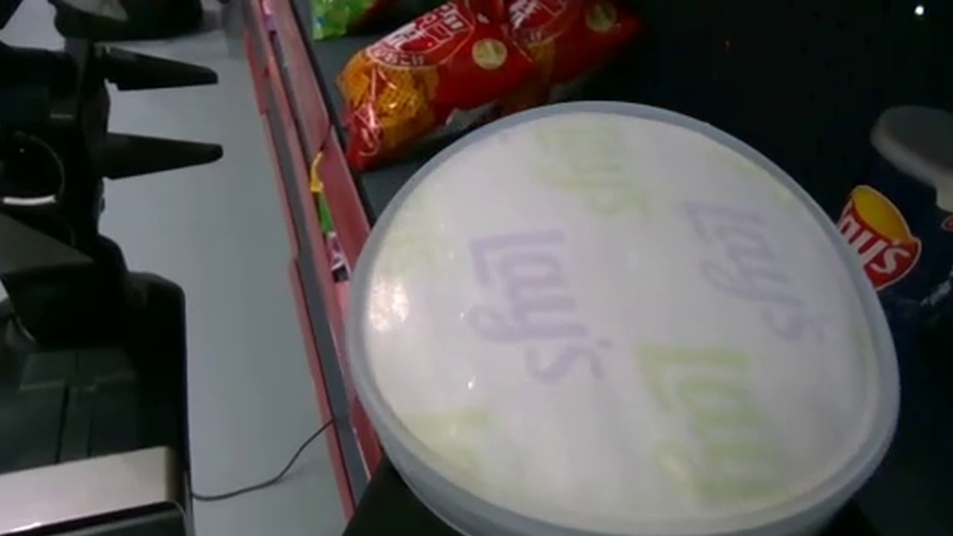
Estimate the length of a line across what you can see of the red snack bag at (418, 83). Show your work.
Real size ≈ 16.8 cm
Endpoints: (343, 121), (511, 38)
Apparent size = sqrt((511 - 343)^2 + (121 - 38)^2) = 187 px
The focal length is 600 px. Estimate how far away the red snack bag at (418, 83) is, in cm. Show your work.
Depth = focal length * real size / apparent size = 600 * 16.8 / 187 = 53.9 cm
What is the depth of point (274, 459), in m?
1.258
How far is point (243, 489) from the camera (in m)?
1.214
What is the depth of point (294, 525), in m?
1.170
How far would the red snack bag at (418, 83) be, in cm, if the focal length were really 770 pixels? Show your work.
Depth = focal length * real size / apparent size = 770 * 16.8 / 187 = 69.2 cm
